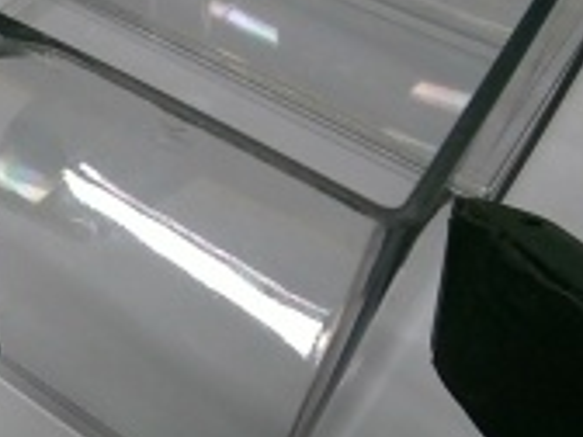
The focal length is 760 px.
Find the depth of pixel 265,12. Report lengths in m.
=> Pixel 265,12 sits about 0.236 m away.
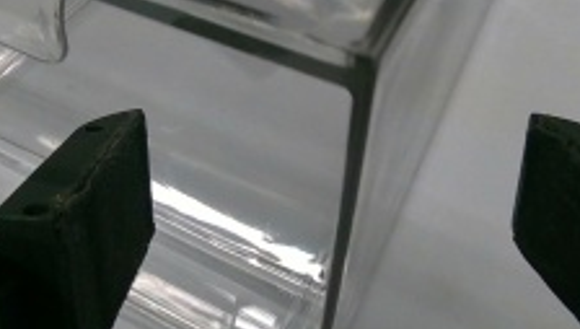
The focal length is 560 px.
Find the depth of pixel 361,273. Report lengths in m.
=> Pixel 361,273 sits about 0.157 m away.
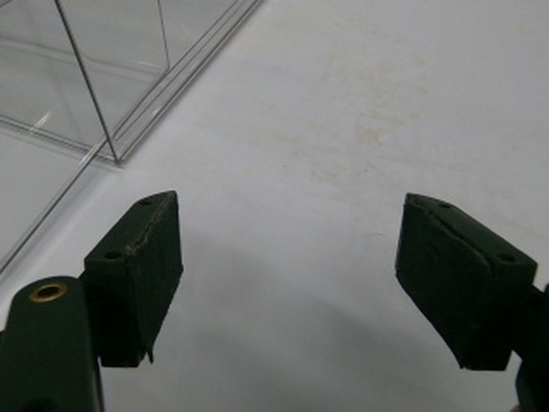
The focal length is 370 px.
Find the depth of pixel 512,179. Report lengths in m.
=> Pixel 512,179 sits about 0.168 m away.
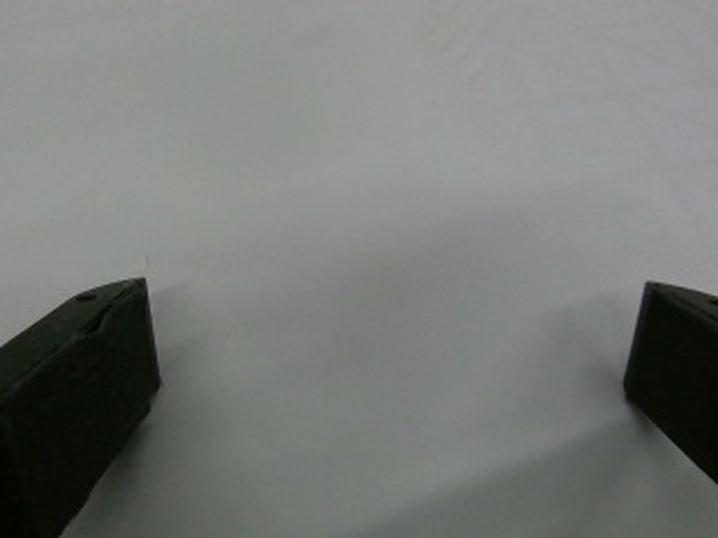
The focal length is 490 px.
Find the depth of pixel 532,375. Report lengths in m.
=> Pixel 532,375 sits about 0.112 m away.
